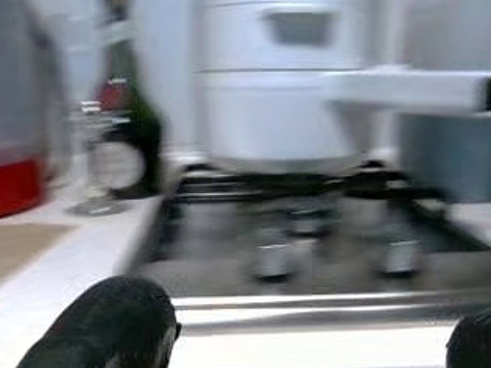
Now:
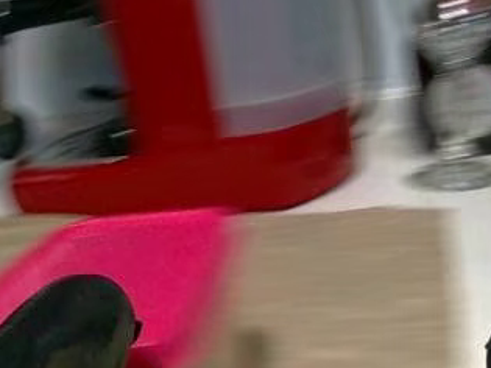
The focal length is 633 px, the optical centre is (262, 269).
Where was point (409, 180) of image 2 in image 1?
[69, 210]
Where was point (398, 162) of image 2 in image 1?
[71, 200]
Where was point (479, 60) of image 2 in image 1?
[110, 138]
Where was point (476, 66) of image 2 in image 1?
[111, 142]
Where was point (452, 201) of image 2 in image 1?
[81, 222]
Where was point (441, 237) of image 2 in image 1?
[57, 235]
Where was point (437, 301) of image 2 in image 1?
[28, 259]
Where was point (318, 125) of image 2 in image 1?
[2, 170]
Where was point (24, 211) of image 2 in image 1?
out of view
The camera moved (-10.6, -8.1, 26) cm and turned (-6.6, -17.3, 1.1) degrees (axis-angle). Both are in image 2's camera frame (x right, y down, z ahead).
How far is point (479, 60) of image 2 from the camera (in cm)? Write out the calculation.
Match in image 1: (110, 138)
Lens distortion: small
Corrected for the turn = (110, 138) rotated by (6.6, 17.3, -1.1) degrees = (299, 65)
Parallax in x = 299 - 479 = -180 px
Pixels from centre = 299 - 262 = 37 px
Depth = (focal length * move right - pixels from centre * move ahead) / parallax = (633 * (-10.6) - 37 * 26) / (-180) = (-6709.8 - 962) / (-180) = -7671.8 / (-180) = 42.6 cm
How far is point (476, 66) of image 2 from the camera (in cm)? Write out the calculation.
Match in image 1: (111, 142)
Lens distortion: small
Corrected for the turn = (111, 142) rotated by (6.6, 17.3, -1.1) degrees = (300, 69)
Parallax in x = 300 - 476 = -176 px
Pixels from centre = 300 - 262 = 38 px
Depth = (focal length * move right - pixels from centre * move ahead) / parallax = (633 * (-10.6) - 38 * 26) / (-176) = (-6709.8 - 988) / (-176) = -7697.8 / (-176) = 43.7 cm
